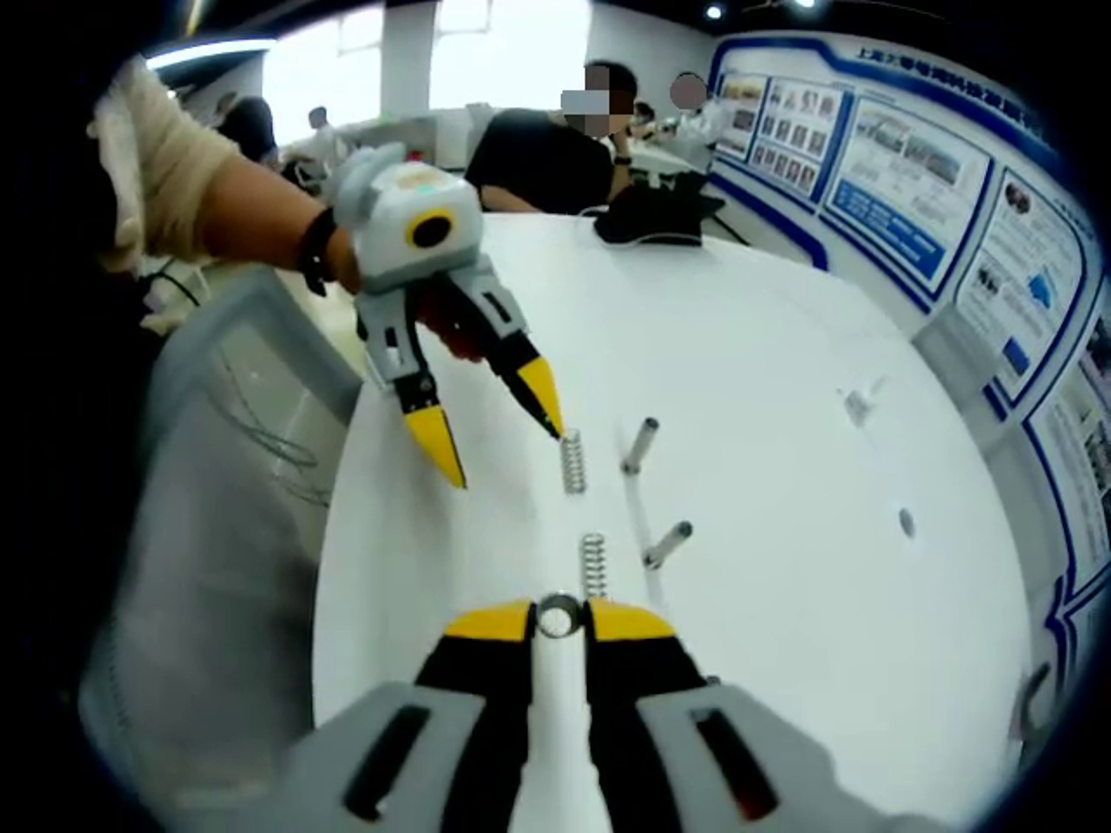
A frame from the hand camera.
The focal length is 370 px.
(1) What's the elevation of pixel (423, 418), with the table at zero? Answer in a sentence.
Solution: It's 93 mm up.
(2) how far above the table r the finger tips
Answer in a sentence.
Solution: I'd estimate 106 mm.
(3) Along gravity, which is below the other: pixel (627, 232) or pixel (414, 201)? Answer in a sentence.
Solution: It's pixel (627, 232).
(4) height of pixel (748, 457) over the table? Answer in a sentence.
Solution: It's 0 mm up.
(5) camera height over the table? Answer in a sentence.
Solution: The camera is at 242 mm.
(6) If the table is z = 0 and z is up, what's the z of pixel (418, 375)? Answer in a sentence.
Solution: Its height is 103 mm.
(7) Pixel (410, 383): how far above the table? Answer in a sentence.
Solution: Its height is 101 mm.
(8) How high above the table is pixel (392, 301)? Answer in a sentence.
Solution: Its height is 127 mm.
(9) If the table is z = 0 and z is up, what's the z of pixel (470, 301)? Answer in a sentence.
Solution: It's 118 mm up.
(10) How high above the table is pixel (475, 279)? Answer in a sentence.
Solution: It's 126 mm up.
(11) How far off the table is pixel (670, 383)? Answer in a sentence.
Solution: Its height is 0 mm.
